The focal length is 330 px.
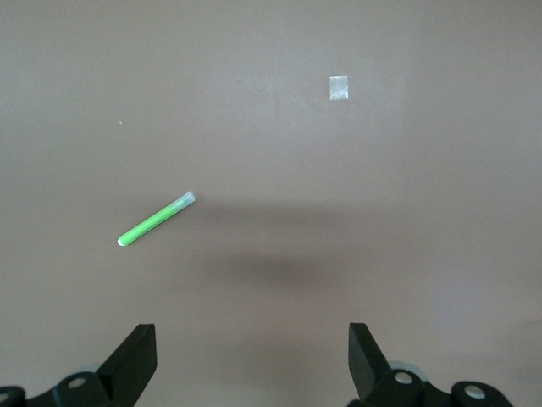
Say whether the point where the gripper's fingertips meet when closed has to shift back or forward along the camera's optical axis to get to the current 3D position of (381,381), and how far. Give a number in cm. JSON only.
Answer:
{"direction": "back", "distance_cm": 6.0}

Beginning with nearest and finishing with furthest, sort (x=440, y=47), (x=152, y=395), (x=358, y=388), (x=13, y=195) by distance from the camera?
(x=358, y=388) → (x=440, y=47) → (x=13, y=195) → (x=152, y=395)

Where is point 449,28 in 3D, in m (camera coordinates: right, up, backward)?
(0.228, 0.232, -0.422)

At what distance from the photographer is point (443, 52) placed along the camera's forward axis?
0.428 m

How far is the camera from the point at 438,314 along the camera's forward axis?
1.624 feet

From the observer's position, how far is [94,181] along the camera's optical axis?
470 millimetres

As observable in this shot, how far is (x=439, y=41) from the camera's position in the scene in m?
0.425

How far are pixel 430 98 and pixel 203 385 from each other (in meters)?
0.548

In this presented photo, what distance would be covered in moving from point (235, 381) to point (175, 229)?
265mm

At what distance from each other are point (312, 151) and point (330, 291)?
0.685ft

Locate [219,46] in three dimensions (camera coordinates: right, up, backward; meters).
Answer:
(-0.071, 0.213, -0.433)

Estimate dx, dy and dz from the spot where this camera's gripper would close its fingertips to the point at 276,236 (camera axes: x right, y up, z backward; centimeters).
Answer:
(1.4, 2.0, -31.5)

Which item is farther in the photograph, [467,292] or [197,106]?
[467,292]

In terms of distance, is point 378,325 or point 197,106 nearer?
point 197,106

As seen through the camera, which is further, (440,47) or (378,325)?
(378,325)

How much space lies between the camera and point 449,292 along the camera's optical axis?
48.8cm

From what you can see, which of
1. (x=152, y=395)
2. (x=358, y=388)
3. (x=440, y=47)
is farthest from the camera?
(x=152, y=395)

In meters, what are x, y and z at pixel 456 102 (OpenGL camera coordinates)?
(0.246, 0.141, -0.439)

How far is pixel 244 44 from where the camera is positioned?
432 millimetres

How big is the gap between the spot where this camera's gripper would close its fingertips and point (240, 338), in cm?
37.6

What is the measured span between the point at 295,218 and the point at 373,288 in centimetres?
15.9

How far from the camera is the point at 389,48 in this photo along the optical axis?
0.428 meters

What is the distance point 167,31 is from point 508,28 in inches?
17.47

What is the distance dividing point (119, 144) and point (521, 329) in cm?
65.5

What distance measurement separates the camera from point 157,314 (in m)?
0.506

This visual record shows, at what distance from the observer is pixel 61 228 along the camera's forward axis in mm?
484

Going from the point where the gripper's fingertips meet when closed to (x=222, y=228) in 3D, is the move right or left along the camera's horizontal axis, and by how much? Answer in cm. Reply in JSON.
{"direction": "left", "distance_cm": 6.4}
